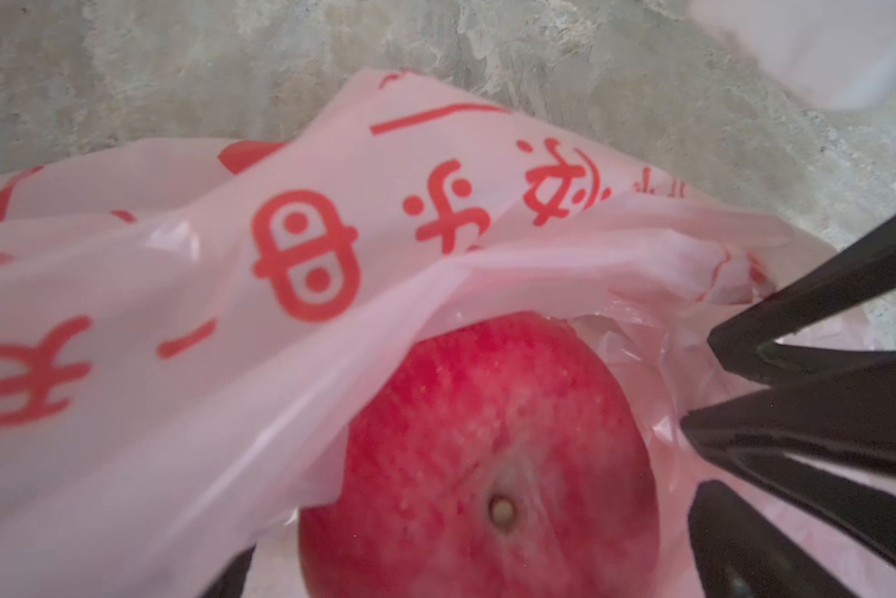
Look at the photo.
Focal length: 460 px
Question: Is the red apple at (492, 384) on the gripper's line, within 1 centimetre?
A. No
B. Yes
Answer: A

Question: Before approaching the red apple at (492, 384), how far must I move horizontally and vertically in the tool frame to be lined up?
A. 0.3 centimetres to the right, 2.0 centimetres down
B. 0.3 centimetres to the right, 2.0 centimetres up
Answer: B

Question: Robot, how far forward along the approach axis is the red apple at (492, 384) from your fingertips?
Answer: 0.8 centimetres.

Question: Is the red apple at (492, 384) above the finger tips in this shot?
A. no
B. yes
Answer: B

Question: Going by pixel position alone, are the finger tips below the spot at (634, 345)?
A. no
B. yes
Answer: B

